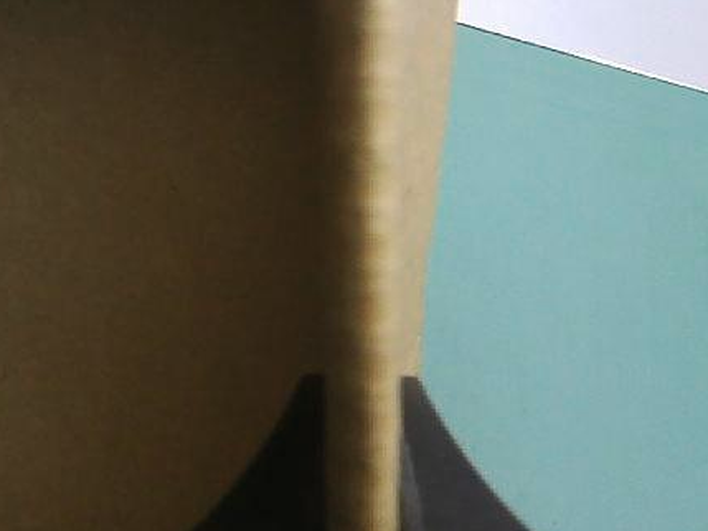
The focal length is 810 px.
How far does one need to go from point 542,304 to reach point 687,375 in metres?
0.108

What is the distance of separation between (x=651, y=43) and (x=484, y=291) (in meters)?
0.547

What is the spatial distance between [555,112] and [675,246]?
0.425ft

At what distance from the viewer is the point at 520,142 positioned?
584 millimetres

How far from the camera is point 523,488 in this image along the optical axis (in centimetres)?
48.0

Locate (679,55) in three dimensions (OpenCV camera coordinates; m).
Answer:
(0.373, -0.242, 0.932)

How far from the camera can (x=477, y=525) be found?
3.21 inches

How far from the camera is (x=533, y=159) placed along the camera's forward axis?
0.582 meters

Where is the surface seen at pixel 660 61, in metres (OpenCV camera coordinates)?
(0.347, -0.231, 0.918)

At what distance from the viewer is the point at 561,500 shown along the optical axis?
0.484m

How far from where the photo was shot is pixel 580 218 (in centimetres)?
57.3

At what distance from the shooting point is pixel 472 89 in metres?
0.592

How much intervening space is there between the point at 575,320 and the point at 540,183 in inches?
4.00

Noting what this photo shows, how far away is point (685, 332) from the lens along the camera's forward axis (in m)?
0.560

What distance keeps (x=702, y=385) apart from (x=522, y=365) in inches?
5.13

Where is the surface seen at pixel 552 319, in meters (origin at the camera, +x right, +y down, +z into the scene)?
(0.128, 0.034, 0.532)

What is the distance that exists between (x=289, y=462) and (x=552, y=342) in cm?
45.3

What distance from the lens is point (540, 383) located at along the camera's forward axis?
51.1 cm
